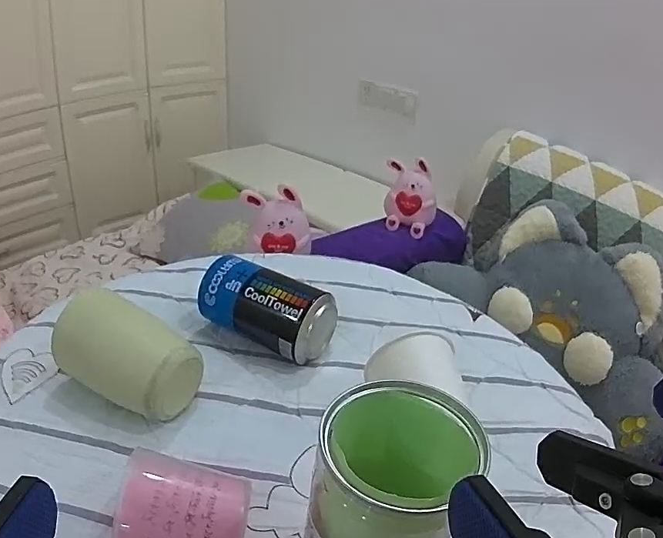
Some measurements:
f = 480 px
From this vantage point, how far off is the spot at (x=231, y=279), in m?
Answer: ~0.398 meters
Is the spot at (x=21, y=94) nearer the camera than the spot at (x=361, y=342) is? Return a boolean.
Answer: false
In this photo, does the spot at (x=545, y=519) lie less than 0.2 meters from the point the shot was taken from? Return a boolean.
Answer: false
what depth is the spot at (x=122, y=29) at
Answer in m.
Answer: ~1.622 meters
